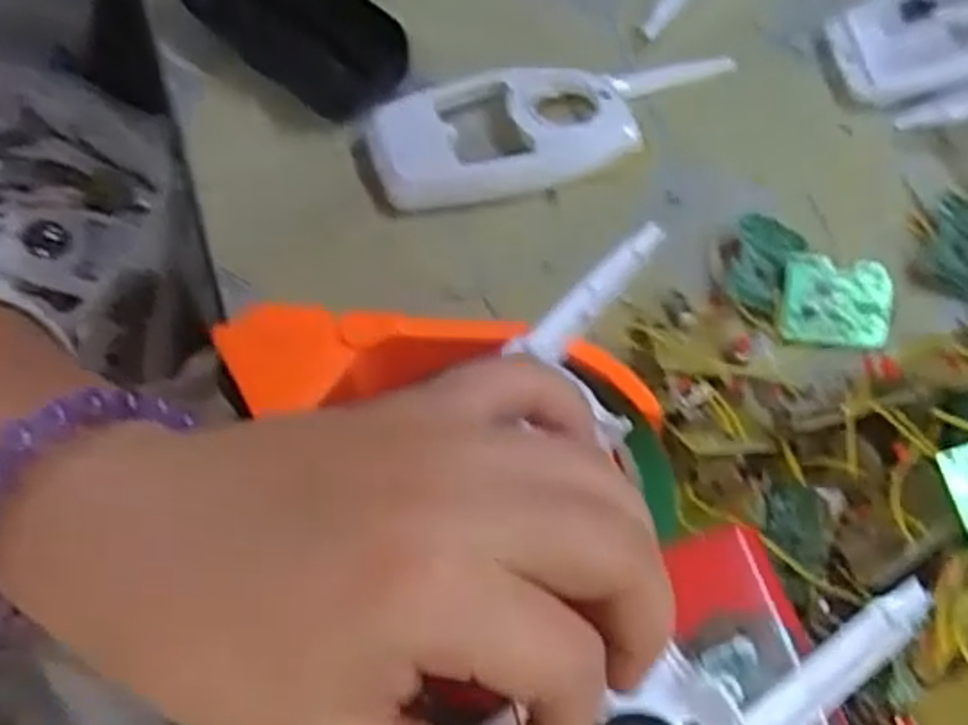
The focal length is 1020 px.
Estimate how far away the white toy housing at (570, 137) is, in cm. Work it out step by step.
Edge pixels: (360, 146), (734, 72)
Physical size ≈ 16.2 cm
Apparent size = √((734 - 360)² + (146 - 72)²) = 381 px
Distance from the camera = focal length × physical size / apparent size = 1020 × 16.2 / 381 = 43.4 cm
